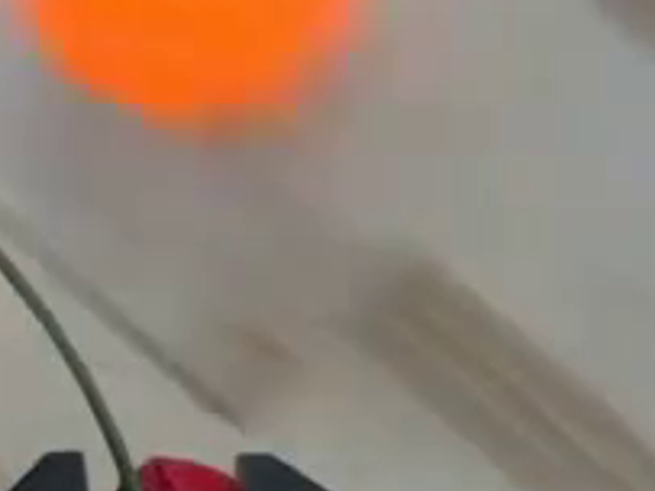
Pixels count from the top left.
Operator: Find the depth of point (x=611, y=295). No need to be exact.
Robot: around 18 centimetres
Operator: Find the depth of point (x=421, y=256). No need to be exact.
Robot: around 18 centimetres
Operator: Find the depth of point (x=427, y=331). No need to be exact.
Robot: around 18 centimetres
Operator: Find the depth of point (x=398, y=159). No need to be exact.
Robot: around 18 centimetres
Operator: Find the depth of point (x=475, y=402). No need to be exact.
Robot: around 18 centimetres
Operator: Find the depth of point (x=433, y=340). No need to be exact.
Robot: around 18 centimetres
